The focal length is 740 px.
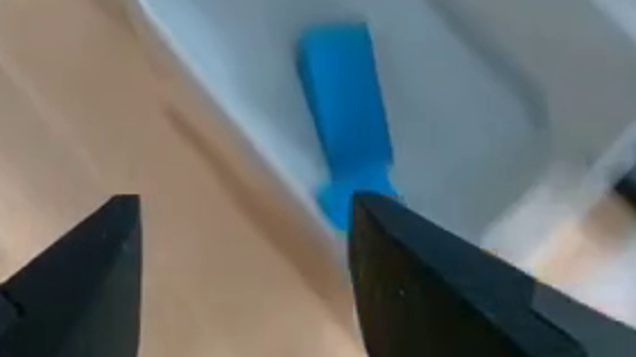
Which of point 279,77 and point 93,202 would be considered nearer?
point 93,202

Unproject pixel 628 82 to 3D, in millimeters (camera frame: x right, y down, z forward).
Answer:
(119, -39, 309)

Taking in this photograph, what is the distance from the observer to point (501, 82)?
36.6 centimetres

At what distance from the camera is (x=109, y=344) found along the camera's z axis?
0.079m

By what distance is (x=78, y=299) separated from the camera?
7.1 centimetres

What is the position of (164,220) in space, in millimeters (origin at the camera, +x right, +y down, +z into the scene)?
(-68, 18, 321)

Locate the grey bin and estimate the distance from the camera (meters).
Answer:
[510,28], 0.345 meters

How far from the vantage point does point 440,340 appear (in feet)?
0.267

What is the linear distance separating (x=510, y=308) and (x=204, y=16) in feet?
0.957

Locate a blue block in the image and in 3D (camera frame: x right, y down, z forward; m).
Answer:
[347,107], at (0.012, -0.032, 0.331)

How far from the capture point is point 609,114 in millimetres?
320

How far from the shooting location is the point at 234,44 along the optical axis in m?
0.344

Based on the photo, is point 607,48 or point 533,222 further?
point 533,222

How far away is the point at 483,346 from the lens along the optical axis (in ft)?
0.238

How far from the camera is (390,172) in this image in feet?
1.128

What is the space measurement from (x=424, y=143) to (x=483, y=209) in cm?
3.9

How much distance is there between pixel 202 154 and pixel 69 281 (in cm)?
26.0

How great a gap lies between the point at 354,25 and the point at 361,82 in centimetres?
2.6

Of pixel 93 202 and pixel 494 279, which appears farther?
pixel 93 202
